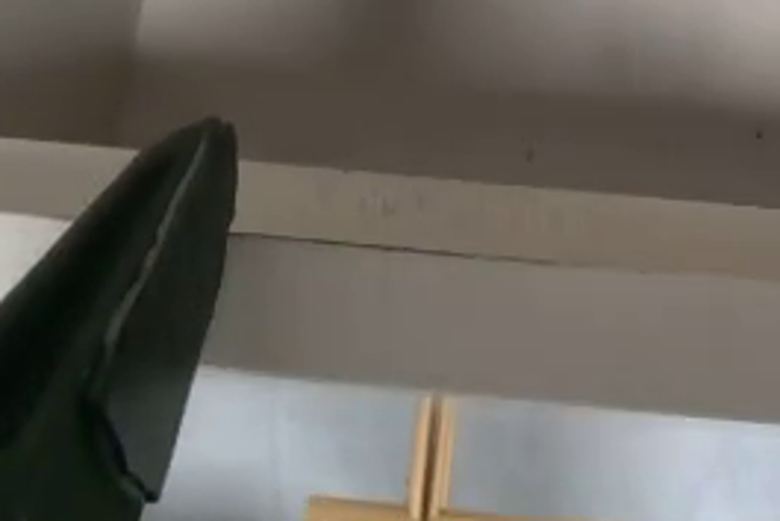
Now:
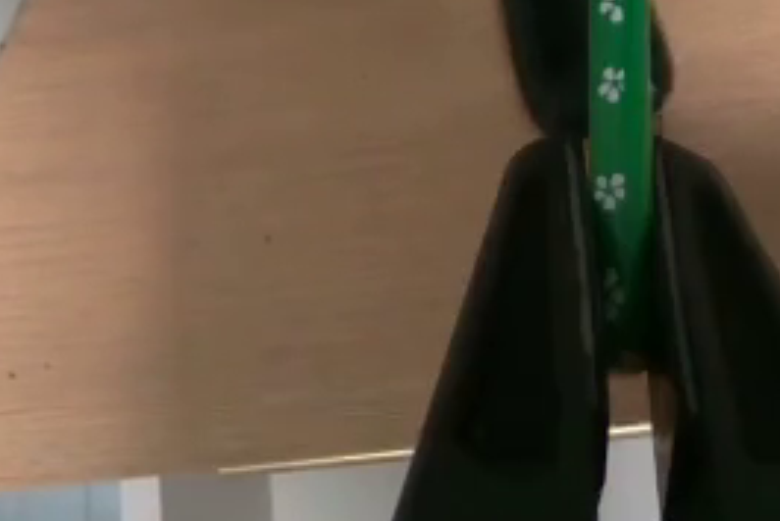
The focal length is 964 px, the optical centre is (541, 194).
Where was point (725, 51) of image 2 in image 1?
out of view
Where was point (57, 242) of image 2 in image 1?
out of view
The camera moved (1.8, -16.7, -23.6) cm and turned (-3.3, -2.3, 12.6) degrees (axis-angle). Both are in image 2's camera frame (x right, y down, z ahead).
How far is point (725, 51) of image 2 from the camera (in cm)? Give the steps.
Same point in image 1: out of view, so can't triangulate
Depth ≈ 16.1 cm
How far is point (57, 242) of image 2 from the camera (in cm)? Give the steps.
Same point in image 1: out of view, so can't triangulate
Depth ≈ 16.5 cm
